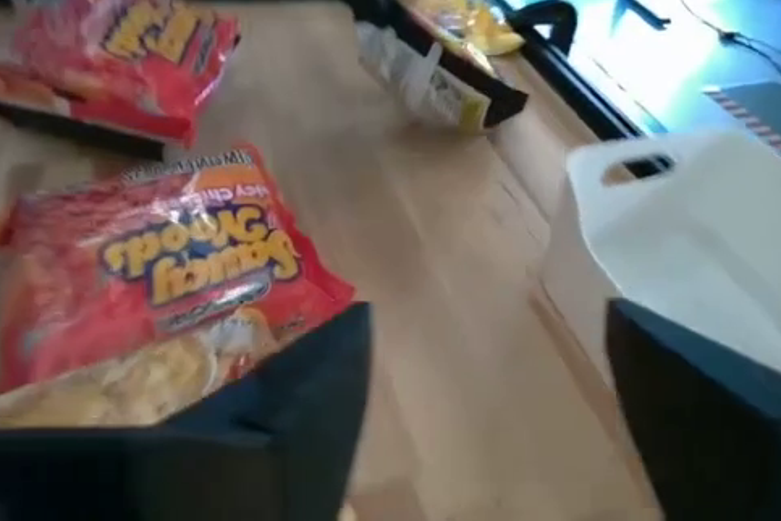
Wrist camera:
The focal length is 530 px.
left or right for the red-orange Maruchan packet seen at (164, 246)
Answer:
left
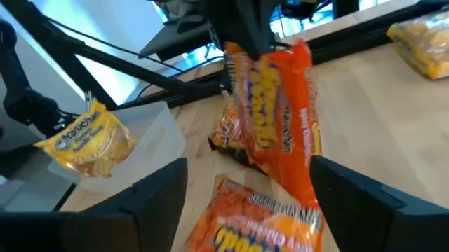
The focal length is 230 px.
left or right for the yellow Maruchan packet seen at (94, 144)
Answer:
left
